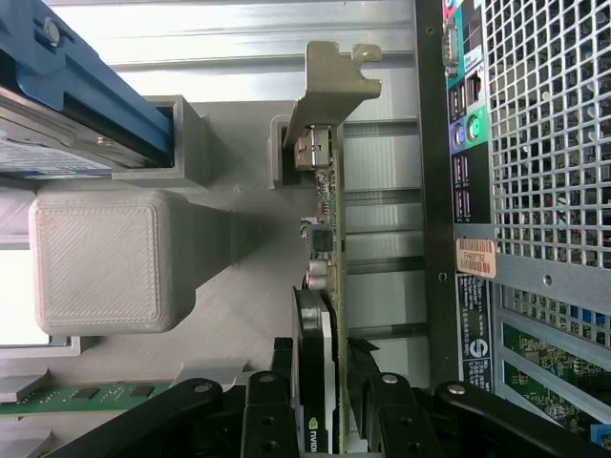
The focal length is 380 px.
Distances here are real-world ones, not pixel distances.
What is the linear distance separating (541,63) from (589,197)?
0.167 ft

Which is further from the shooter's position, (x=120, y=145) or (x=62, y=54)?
(x=120, y=145)

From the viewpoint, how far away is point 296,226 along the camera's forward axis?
216 mm

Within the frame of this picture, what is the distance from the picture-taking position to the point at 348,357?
0.140 meters

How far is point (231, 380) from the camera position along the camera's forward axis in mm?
196

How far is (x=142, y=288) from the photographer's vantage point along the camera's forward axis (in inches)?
2.84

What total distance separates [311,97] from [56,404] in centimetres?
19.9

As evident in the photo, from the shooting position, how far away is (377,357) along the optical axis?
0.734 ft

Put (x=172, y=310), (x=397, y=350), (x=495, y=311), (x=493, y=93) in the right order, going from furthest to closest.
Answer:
(x=397, y=350)
(x=495, y=311)
(x=493, y=93)
(x=172, y=310)

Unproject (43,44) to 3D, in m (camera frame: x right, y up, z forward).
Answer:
(-0.060, 0.043, 0.085)

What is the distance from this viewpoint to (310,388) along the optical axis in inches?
5.43

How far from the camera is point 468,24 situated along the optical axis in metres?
0.175

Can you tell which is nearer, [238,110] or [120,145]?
[120,145]

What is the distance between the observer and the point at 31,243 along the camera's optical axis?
0.072 metres

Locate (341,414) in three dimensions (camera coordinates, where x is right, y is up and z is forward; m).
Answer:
(0.014, -0.068, 0.140)

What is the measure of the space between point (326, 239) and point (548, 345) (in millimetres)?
152

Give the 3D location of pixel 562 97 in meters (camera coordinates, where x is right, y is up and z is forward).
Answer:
(0.083, 0.044, 0.120)

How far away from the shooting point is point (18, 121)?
0.099m

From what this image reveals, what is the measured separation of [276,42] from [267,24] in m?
0.012

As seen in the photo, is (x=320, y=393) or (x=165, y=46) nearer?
(x=320, y=393)

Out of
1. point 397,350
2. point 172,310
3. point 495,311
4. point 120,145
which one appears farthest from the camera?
point 397,350

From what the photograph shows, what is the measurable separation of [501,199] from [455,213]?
41 mm

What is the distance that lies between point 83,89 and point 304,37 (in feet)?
0.489
